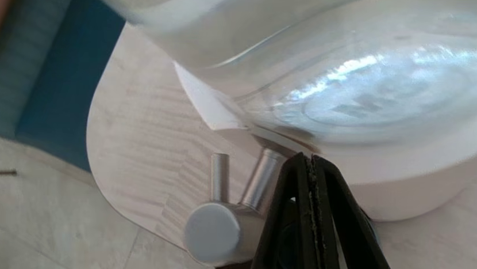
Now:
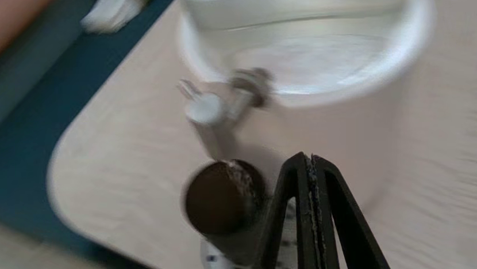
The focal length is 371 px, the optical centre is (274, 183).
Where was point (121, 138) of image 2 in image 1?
[150, 103]
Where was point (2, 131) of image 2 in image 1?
[47, 69]
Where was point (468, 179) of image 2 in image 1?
out of view
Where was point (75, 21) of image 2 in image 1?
out of view
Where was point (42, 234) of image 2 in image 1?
hidden
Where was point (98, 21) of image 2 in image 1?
out of view
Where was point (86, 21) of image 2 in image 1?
out of view
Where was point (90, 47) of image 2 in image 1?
out of view
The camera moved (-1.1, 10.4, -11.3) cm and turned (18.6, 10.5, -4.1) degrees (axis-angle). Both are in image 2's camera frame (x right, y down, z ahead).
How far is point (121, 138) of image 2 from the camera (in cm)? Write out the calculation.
Match in image 1: (150, 103)
Lens distortion: small
With the camera's turn undone = (150, 103) rotated by (-18.6, -10.5, 4.1) degrees = (74, 212)
Shift in y = 212 - 138 = 74 px
Pixels from centre = 212 - 183 = 29 px
Depth = (focal length · move down - pixels from centre · move ahead) / shift = (371 · 10.4 - 29 · (-11.3)) / 74 = (3858.4 - (-327.7)) / 74 = 4186.1 / 74 = 56.6 cm
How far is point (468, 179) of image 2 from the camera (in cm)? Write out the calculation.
Match in image 1: out of view, so can't triangulate
Estimated depth ≈ 46.7 cm
